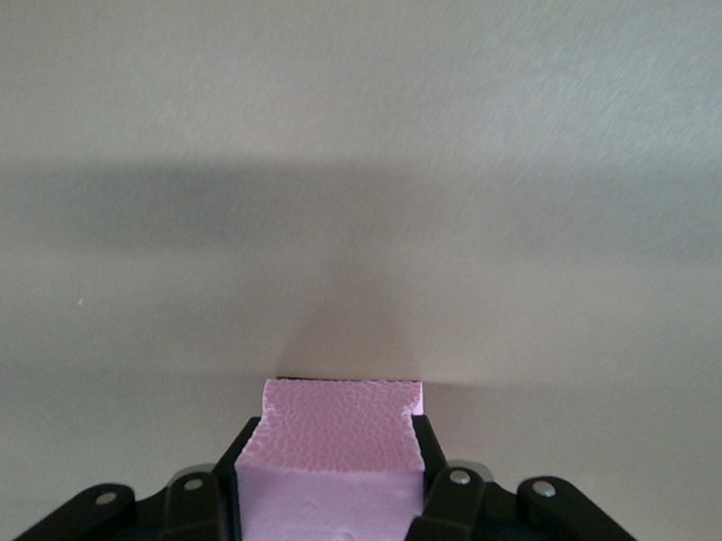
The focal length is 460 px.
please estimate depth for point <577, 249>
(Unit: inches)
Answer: 6.2 inches.
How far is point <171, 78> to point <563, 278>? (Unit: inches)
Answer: 6.0 inches.
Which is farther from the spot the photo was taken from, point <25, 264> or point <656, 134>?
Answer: Point <25, 264>.
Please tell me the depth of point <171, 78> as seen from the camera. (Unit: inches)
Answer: 6.1 inches.
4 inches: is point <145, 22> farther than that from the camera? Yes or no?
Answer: Yes.
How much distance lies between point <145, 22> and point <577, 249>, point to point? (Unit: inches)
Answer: 6.5 inches.
